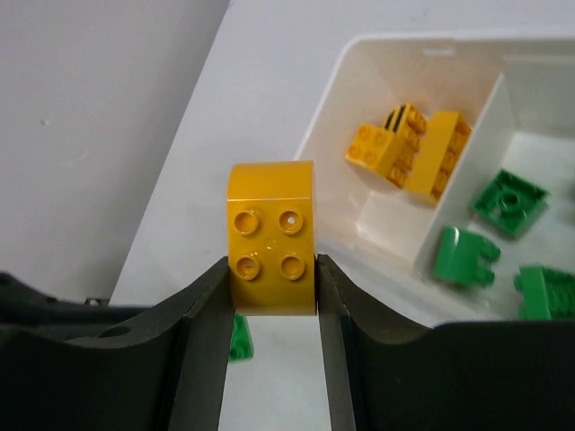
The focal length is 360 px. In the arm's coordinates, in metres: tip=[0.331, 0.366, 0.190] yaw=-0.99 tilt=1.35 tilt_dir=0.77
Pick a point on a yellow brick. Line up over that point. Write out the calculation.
Yellow brick: at (442, 145)
Going straight down, the gripper lands at: (276, 263)
Error right in the image ≈ 0.045 m
Error up in the image ≈ 0.102 m
Image right, in the arm's axes = (cos(yaw), sin(yaw)) = (cos(-0.99), sin(-0.99)) = (0.549, -0.836)
Image up, in the arm's axes = (-sin(yaw), cos(yaw)) = (0.836, 0.549)
Move = error right × image right + error up × image up = 0.045 × (0.549, -0.836) + 0.102 × (0.836, 0.549) = (0.110, 0.018) m
Target = tip + move = (0.331, 0.366) + (0.110, 0.018) = (0.441, 0.384) m
Distance to move = √(0.110² + 0.018²) = 0.111 m
Lined up before moving (within 0.02 m)? 0.111 ≥ 0.02, so no
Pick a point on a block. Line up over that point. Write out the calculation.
Block: at (270, 195)
Going straight down, the gripper lands at: (276, 263)
Error right in the image ≈ 0.019 m
Error up in the image ≈ 0.016 m
Image right, in the arm's axes = (cos(yaw), sin(yaw)) = (cos(-0.99), sin(-0.99)) = (0.549, -0.836)
Image up, in the arm's axes = (-sin(yaw), cos(yaw)) = (0.836, 0.549)
Move = error right × image right + error up × image up = 0.019 × (0.549, -0.836) + 0.016 × (0.836, 0.549) = (0.024, -0.007) m
Target = tip + move = (0.331, 0.366) + (0.024, -0.007) = (0.355, 0.359) m
Distance to move = √(0.024² + (-0.007)²) = 0.025 m
Lined up before moving (within 0.02 m)? 0.025 ≥ 0.02, so no
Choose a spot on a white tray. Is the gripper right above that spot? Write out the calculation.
White tray: at (512, 87)
Going straight down, the gripper lands at: (276, 263)
Error right in the image ≈ 0.095 m
Error up in the image ≈ 0.111 m
Image right, in the arm's axes = (cos(yaw), sin(yaw)) = (cos(-0.99), sin(-0.99)) = (0.549, -0.836)
Image up, in the arm's axes = (-sin(yaw), cos(yaw)) = (0.836, 0.549)
Move = error right × image right + error up × image up = 0.095 × (0.549, -0.836) + 0.111 × (0.836, 0.549) = (0.145, -0.018) m
Target = tip + move = (0.331, 0.366) + (0.145, -0.018) = (0.476, 0.348) m
Distance to move = √(0.145² + (-0.018)²) = 0.146 m
Lined up (within 0.02 m)? 0.146 ≥ 0.02, so no
